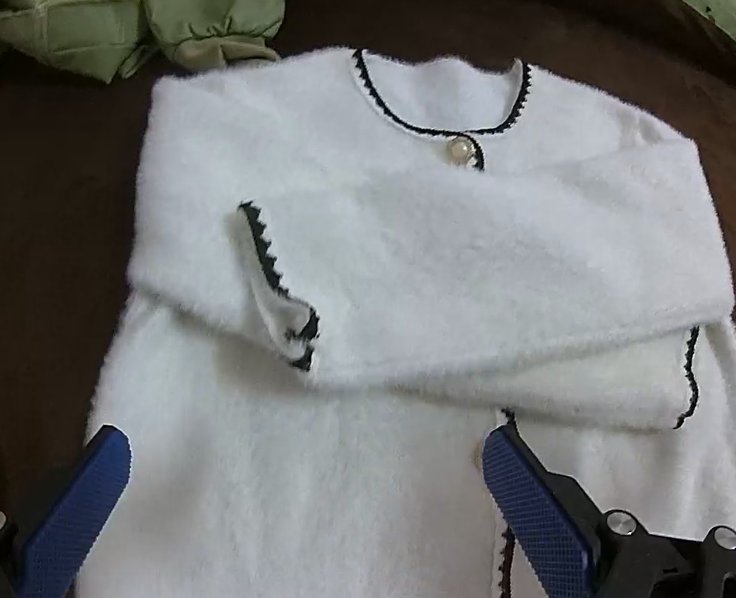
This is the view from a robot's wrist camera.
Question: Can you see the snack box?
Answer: no

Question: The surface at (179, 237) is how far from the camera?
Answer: 23.9 centimeters

